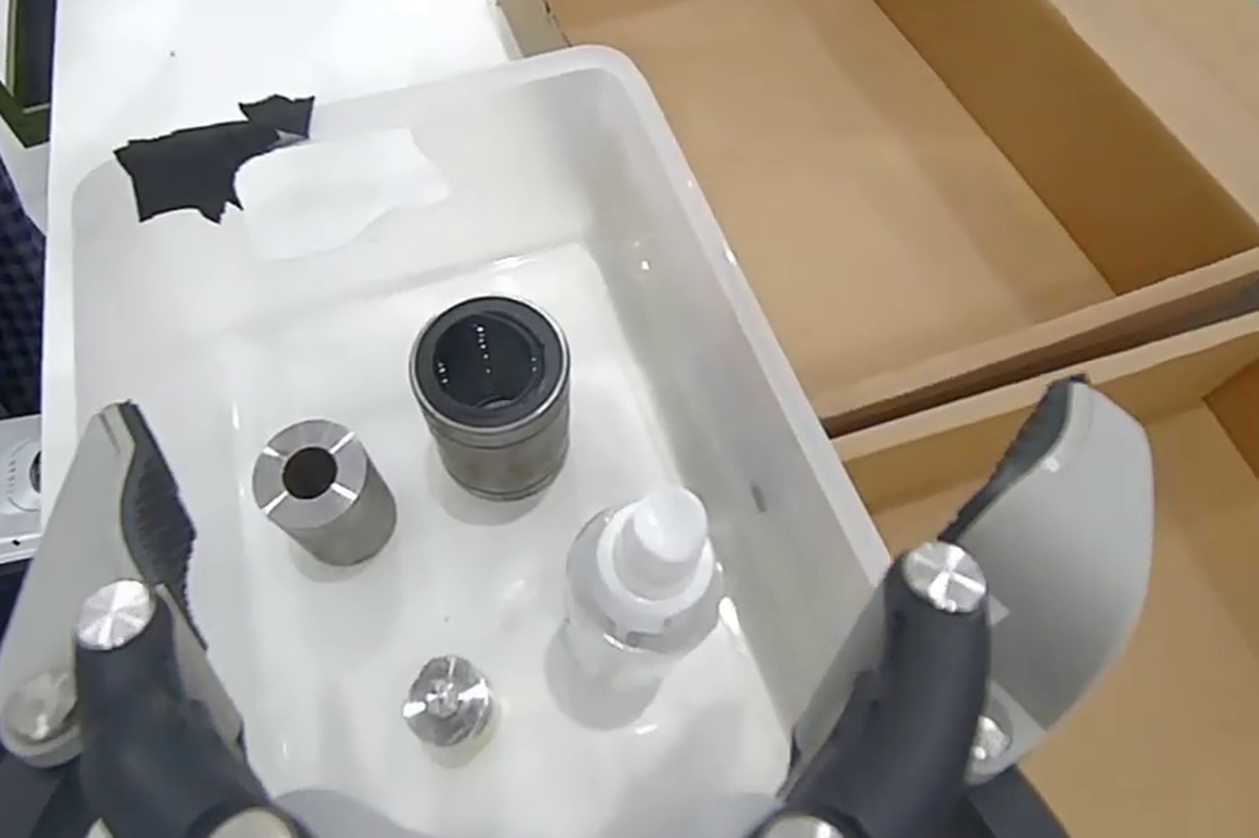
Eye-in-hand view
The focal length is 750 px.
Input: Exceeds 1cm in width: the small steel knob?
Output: yes
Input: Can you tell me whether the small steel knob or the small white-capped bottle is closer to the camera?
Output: small white-capped bottle
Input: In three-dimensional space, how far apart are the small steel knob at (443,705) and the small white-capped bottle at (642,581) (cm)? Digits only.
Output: 9.3
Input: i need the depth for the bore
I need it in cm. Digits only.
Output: 25.8
